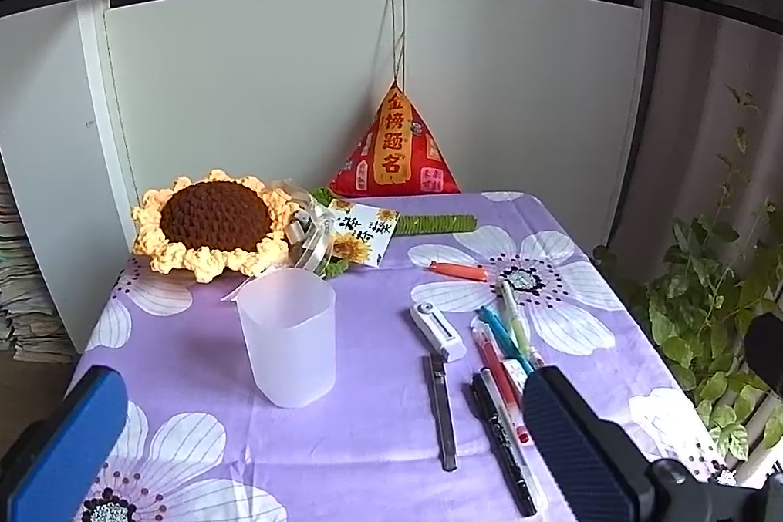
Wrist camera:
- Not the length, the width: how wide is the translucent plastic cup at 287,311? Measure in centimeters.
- Approx. 6.9cm
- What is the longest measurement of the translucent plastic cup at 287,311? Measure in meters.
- Approx. 0.115m
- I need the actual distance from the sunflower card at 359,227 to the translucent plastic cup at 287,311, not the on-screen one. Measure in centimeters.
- Approx. 22.3cm
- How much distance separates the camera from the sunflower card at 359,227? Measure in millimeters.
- Approx. 568mm
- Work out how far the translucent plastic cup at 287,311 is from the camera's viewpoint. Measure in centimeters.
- Approx. 36.7cm
